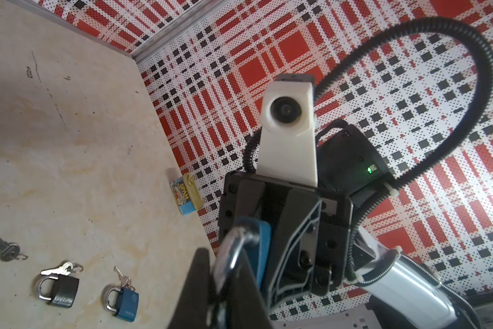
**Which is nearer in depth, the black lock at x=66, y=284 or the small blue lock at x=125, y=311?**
The black lock.

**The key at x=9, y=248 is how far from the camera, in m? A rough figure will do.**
0.28 meters.

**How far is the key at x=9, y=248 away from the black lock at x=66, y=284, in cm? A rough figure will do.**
8 centimeters.

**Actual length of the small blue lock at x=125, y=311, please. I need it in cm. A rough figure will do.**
6 centimeters.

